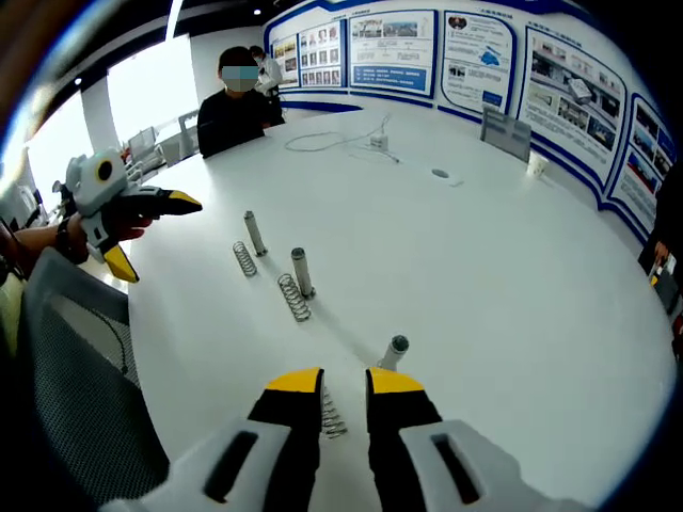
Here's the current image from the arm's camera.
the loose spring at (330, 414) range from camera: 14.3 cm
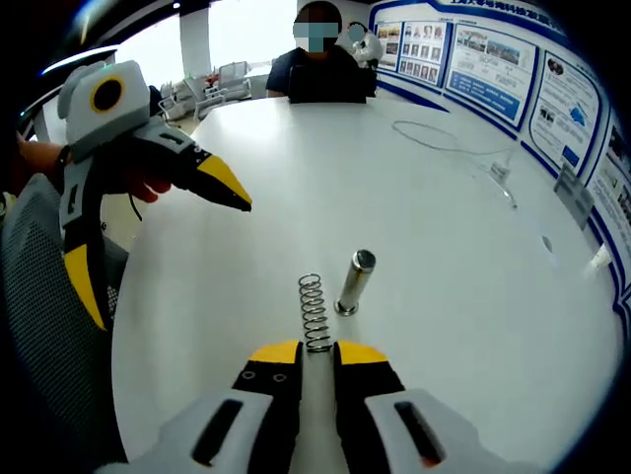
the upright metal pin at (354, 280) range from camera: 10.1 cm
